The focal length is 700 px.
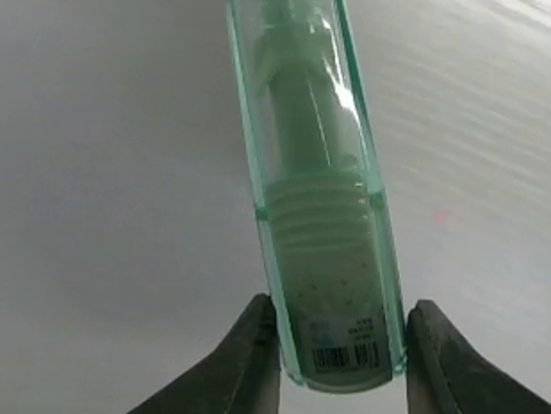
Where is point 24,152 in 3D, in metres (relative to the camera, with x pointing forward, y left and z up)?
(0.190, 0.065, 0.014)

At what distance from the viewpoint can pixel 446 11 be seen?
0.168m

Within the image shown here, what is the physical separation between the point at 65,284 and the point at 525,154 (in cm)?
13.2

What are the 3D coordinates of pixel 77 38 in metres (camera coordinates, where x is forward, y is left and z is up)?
(0.178, 0.048, 0.041)

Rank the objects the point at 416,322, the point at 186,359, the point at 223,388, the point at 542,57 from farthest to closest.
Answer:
the point at 186,359 > the point at 542,57 > the point at 416,322 > the point at 223,388

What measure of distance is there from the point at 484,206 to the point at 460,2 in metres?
0.054

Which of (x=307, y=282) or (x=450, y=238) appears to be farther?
(x=450, y=238)

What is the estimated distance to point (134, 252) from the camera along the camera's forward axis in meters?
0.199

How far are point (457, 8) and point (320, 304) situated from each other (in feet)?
0.271

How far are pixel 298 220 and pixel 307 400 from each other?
99mm

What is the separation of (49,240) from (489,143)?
0.122m

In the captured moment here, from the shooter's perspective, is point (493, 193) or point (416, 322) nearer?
point (416, 322)

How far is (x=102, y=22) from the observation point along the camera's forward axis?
17.6cm

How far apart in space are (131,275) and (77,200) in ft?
0.084

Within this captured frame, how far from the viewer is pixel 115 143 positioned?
18.7cm

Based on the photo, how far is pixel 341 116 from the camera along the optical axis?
0.419 ft

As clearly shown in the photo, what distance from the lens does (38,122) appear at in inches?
7.34

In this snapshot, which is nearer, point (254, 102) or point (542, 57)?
point (254, 102)

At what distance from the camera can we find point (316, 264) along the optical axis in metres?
0.134

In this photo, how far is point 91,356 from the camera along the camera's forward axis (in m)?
0.213

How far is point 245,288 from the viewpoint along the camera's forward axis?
0.201 metres

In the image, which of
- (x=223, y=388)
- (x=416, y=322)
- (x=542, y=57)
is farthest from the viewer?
(x=542, y=57)

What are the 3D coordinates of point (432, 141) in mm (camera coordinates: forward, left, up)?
(181, -41, 17)
